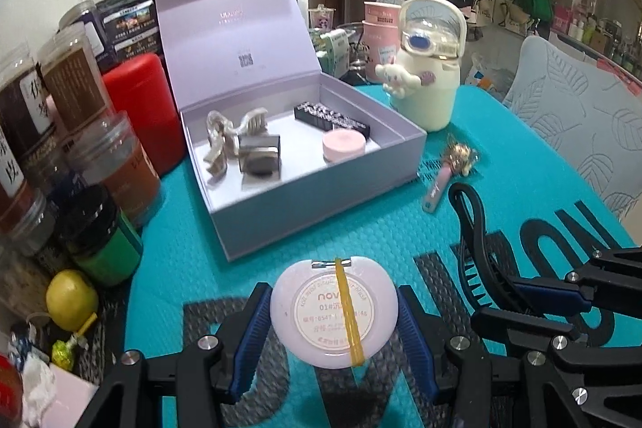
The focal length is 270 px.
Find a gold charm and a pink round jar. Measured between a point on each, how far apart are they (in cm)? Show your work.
Gold charm: pixel (449, 171), depth ≈ 28.7 cm
Pink round jar: pixel (344, 144), depth ≈ 29.8 cm
Offset across the image ≈ 12.2 cm
Depth offset = 29.8 - 28.7 = 1.1 cm
Straight-line distance = √(offset across the image² + depth offset²) = √(12.2² + 1.1²) = 12.2 cm
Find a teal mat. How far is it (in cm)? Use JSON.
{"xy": [377, 229], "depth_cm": 24.7}
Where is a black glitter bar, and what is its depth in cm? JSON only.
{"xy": [332, 119], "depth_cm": 34.1}
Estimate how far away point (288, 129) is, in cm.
36.2
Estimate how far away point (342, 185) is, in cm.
24.0
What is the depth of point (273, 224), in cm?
22.4
